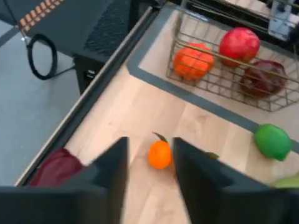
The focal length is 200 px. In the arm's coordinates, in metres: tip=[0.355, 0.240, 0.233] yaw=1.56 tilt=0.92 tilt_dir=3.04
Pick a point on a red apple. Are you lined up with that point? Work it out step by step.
Red apple: at (240, 43)
Where the gripper would land if lowered straight down: (121, 208)
Gap right in the picture ≈ 0.236 m
Gap up in the picture ≈ 0.308 m
Picture right, in the arm's axes = (cos(yaw), sin(yaw)) = (cos(1.56), sin(1.56)) = (0.011, 1.000)
Picture up, in the arm's axes = (-sin(yaw), cos(yaw)) = (-1.000, 0.011)
Move = gap right × picture right + gap up × picture up = 0.236 × (0.011, 1.000) + 0.308 × (-1.000, 0.011) = (-0.305, 0.239) m
Target = tip + move = (0.355, 0.240) + (-0.305, 0.239) = (0.050, 0.479) m
Distance to move = √((-0.305)² + 0.239²) = 0.387 m
Lined up (within 0.02 m)? 0.387 ≥ 0.02, so no
